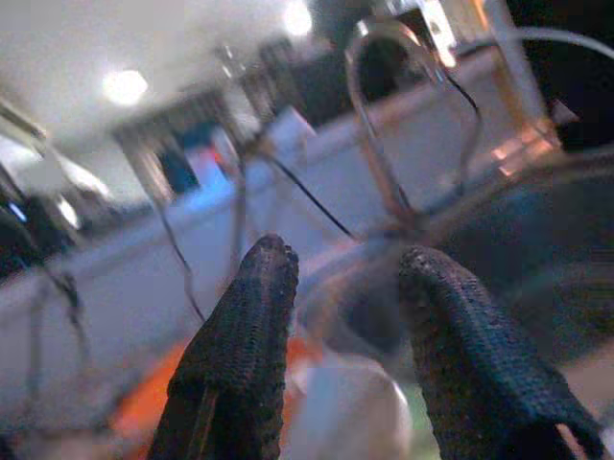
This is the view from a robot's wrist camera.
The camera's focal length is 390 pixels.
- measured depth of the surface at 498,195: 0.641 metres
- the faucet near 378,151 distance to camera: 0.628 metres
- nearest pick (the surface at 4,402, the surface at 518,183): The surface at 4,402
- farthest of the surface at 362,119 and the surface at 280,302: The surface at 362,119
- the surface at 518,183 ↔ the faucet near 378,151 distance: 0.250 metres
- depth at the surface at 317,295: 0.607 metres
